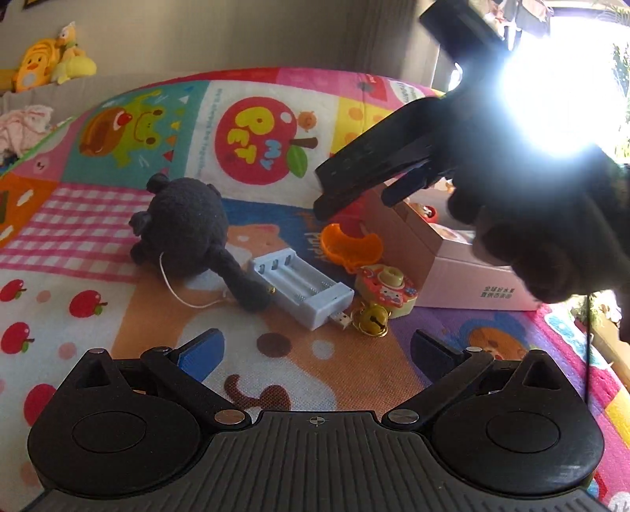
[request] If the camera stays put, does the dark plush toy located at <185, 225> need to go right or left to end up horizontally centred?
[reply] Right.
[request] Which direction, right or left, would a robot push the dark plush toy located at <185, 225> to get it to the pink round toy located at <386, 292>?
[reply] Right.
[request] In the picture, would the brass bell be moved right or left to get to the dark plush toy located at <185, 225>?
[reply] Left.
[request] Given that the orange plastic shell won't move, must the dark plush toy located at <185, 225> go left or right to reach it?
[reply] Right.
